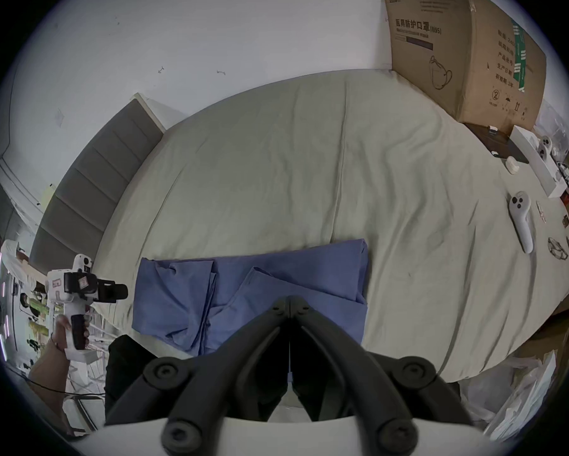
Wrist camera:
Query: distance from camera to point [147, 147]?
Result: About 83.9 centimeters.
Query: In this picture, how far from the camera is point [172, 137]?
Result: About 77.6 centimeters.
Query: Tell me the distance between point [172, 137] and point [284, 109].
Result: About 67.2 centimeters.
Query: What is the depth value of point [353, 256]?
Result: About 21.8 centimeters.
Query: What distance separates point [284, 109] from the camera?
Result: About 51.9 centimeters.
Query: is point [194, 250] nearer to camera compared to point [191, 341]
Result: No.
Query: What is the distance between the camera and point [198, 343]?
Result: About 22.5 centimeters.
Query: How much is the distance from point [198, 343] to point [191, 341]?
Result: About 1.3 centimeters.
